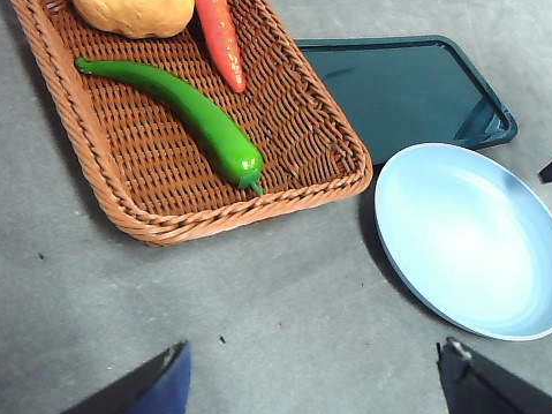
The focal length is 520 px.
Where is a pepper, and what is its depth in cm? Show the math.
Pixel: (176, 103)
Endpoints: (111, 60), (262, 172)
Apparent size = √((262 - 111)² + (172 - 60)²) = 188 px
Actual size ≈ 14.1 cm
Distance from the camera = focal length × actual size / apparent size = 520 × 14.1 / 188 = 39.0 cm
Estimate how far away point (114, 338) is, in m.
0.315
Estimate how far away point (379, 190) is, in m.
0.436
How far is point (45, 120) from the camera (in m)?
0.377
